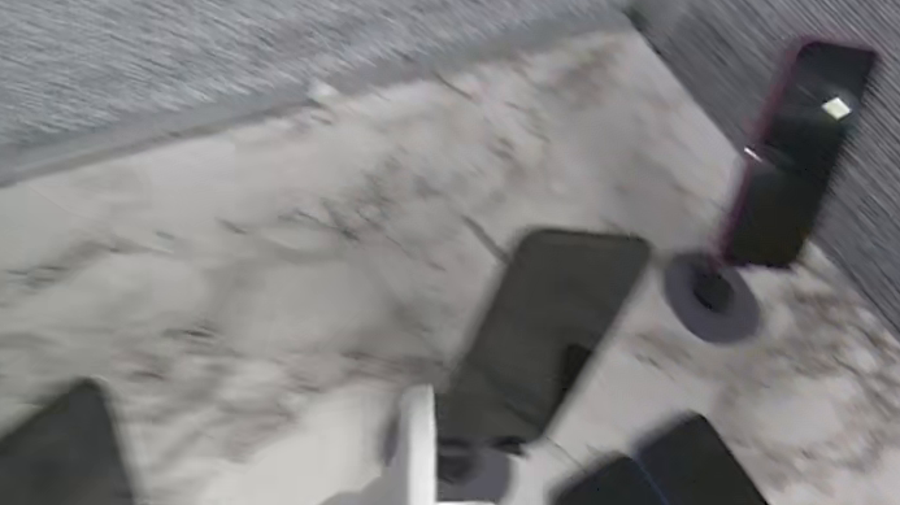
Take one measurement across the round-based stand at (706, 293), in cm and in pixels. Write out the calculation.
Real span ~ 7.5 cm
Opposite edges: (680, 255), (739, 340)
Apparent span = sqrt((739 - 680)**2 + (340 - 255)**2) = 103 px
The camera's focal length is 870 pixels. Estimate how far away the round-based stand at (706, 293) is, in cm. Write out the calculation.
Distance from the camera = focal length * real span / apparent span = 870 * 7.5 / 103 = 63.3 cm
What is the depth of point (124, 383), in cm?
50.1
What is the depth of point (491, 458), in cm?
54.1
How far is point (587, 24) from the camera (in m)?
0.800
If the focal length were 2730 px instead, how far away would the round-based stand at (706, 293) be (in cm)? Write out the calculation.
Distance from the camera = focal length * real span / apparent span = 2730 * 7.5 / 103 = 198.8 cm
